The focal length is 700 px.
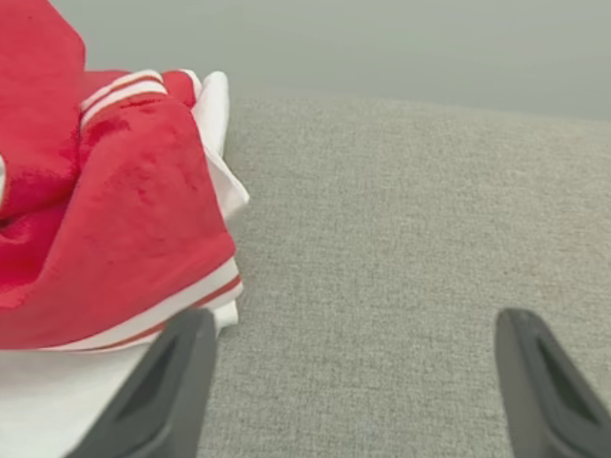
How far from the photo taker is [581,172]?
1.301ft

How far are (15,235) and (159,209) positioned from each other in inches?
2.01

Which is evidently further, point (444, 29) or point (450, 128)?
point (444, 29)

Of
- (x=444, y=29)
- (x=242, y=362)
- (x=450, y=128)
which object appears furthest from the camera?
(x=444, y=29)

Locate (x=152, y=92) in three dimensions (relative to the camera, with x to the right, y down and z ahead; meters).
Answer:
(-0.052, -0.047, 0.247)

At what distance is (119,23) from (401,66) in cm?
30.7

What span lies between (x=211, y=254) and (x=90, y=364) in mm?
58

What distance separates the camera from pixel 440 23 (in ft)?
2.470

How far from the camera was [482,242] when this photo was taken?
1.066ft

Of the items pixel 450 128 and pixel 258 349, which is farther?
pixel 450 128

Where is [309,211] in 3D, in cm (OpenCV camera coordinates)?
(0.3, -0.8, 34.1)

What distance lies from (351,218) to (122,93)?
5.00 inches

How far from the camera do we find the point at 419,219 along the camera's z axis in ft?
1.113

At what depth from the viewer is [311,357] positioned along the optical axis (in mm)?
260

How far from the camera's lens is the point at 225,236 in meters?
0.253

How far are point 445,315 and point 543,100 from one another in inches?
22.57

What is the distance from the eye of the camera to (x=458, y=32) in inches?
29.77

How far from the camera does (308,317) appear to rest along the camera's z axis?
278 millimetres

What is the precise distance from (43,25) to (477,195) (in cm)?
21.5

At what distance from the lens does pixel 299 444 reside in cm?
22.9

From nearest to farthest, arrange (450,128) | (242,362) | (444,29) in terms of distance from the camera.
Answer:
1. (242,362)
2. (450,128)
3. (444,29)

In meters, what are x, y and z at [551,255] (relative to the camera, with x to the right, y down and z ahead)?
(0.114, 0.012, 0.320)
